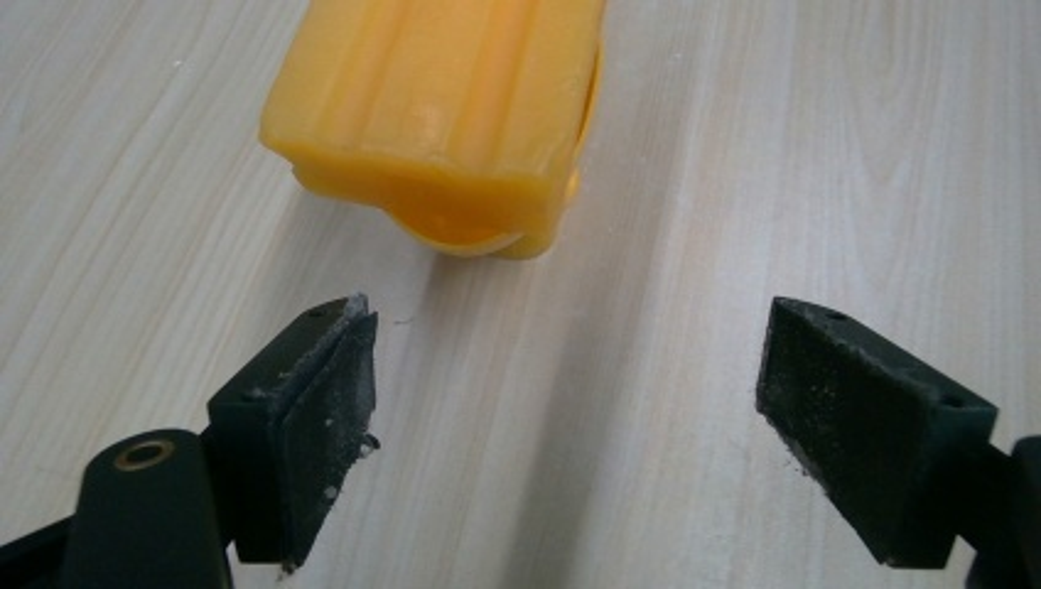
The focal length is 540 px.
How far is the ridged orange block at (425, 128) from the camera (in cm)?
11.9
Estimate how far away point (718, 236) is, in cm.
19.8
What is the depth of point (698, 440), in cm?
17.4
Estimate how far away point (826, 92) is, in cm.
21.7
